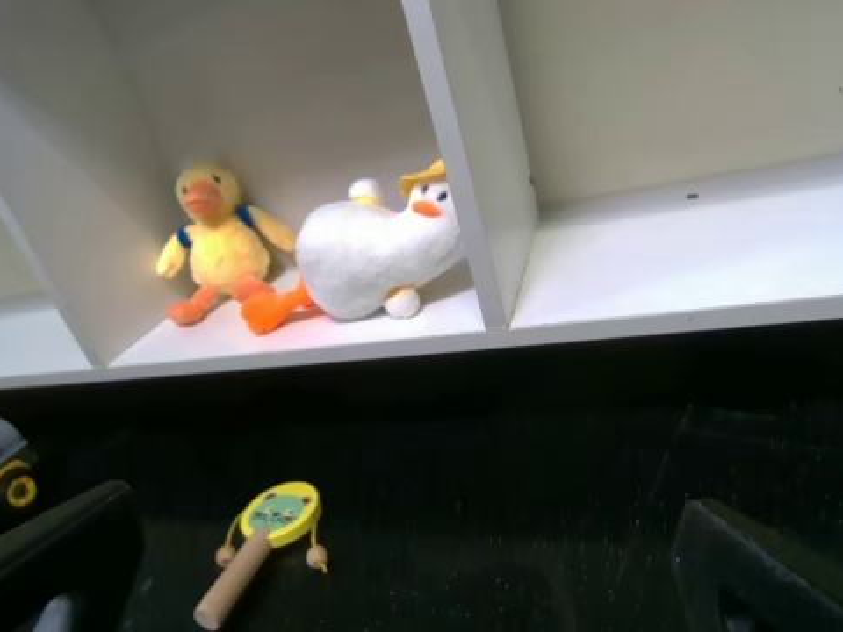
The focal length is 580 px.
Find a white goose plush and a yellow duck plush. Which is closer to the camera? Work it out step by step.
White goose plush: pixel (374, 255), depth ≈ 35.0 cm
Yellow duck plush: pixel (215, 237), depth ≈ 46.8 cm
Depths: 35.0 < 46.8
Closer: white goose plush
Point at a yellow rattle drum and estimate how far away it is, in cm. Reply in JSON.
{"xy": [264, 538], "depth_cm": 32.9}
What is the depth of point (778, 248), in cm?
31.6
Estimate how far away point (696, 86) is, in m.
0.408
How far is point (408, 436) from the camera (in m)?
0.401
